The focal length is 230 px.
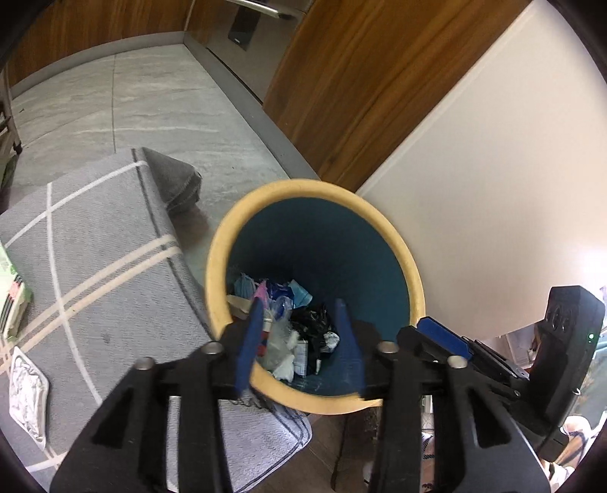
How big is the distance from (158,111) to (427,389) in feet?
2.886

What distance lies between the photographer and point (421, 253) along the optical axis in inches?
11.78

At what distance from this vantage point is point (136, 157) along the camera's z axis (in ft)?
0.731

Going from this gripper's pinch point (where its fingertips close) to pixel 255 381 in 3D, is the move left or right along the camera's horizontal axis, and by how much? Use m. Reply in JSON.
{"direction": "left", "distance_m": 0.034}

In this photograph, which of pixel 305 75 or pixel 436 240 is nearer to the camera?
pixel 436 240

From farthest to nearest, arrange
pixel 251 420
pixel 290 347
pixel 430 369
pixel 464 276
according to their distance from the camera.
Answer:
pixel 290 347 → pixel 464 276 → pixel 251 420 → pixel 430 369

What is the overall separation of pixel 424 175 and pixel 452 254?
0.362ft

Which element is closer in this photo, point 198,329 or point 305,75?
point 198,329

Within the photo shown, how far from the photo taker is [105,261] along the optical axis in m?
0.166

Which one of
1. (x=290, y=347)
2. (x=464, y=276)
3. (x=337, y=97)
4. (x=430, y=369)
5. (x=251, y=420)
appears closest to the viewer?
(x=430, y=369)

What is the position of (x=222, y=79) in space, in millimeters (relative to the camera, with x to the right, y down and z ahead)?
(-313, -672, 709)

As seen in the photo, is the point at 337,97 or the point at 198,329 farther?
the point at 337,97

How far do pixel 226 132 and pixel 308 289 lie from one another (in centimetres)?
53.4

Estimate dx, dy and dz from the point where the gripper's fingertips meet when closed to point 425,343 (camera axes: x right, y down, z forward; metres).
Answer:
(0.087, 0.031, 0.005)

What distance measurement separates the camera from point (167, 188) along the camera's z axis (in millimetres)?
305

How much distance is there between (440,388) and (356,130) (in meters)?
0.459

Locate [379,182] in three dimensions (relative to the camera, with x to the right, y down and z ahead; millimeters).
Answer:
(114, -95, 311)

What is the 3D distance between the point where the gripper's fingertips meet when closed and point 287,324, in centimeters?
22.4

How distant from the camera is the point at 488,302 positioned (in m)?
0.234

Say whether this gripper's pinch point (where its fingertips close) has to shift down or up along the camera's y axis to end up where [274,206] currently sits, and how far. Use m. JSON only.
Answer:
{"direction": "up", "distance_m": 0.082}

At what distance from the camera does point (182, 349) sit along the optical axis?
167 mm

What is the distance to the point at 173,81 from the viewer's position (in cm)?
66.7

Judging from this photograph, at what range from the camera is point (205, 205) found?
501 mm

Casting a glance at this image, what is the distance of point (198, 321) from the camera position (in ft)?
0.603

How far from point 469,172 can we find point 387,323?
22.2 centimetres

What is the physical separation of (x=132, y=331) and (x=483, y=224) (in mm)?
385

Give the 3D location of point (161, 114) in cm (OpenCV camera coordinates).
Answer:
(-45.5, -43.9, 56.5)
